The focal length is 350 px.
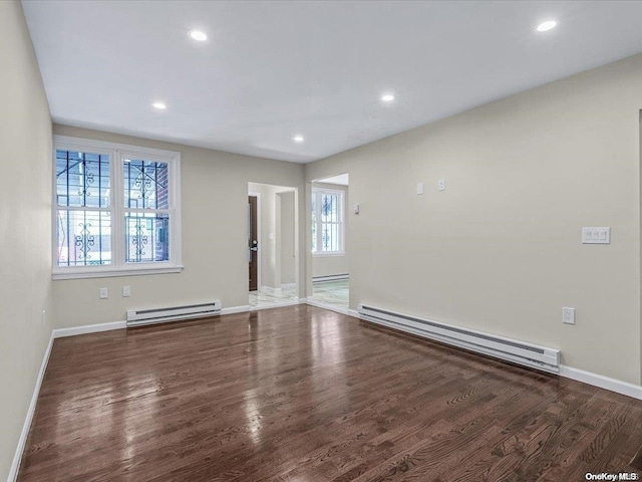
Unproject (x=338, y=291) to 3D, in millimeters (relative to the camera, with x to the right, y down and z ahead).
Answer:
(379, 1094, 7512)

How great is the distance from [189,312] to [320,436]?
350cm

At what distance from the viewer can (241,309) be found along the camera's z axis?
5.55 meters

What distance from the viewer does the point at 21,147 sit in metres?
2.07

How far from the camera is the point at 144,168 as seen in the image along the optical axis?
486 centimetres

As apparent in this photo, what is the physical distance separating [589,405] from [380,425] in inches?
60.1

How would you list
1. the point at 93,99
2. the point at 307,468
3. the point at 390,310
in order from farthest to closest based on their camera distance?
the point at 390,310, the point at 93,99, the point at 307,468

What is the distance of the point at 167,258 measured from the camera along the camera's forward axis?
503 cm

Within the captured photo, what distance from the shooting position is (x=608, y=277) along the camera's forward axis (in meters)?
2.70

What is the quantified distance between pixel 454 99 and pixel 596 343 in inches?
96.9

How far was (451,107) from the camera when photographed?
3641 mm

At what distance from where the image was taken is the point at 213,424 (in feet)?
7.25

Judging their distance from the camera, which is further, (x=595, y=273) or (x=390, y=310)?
(x=390, y=310)

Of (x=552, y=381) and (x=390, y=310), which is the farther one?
(x=390, y=310)

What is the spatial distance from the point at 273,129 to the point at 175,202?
72.8 inches

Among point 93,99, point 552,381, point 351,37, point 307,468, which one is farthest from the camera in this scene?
point 93,99

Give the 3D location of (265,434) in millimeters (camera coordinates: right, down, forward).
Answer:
(-335, 1163, 2096)

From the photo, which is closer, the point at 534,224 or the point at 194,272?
the point at 534,224

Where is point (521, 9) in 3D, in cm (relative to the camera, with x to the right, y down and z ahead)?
(120, -139, 209)

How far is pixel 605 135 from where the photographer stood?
2.72 metres

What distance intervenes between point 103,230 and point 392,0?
4270mm

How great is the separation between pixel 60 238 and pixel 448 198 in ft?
15.2

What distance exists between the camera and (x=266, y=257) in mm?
7758
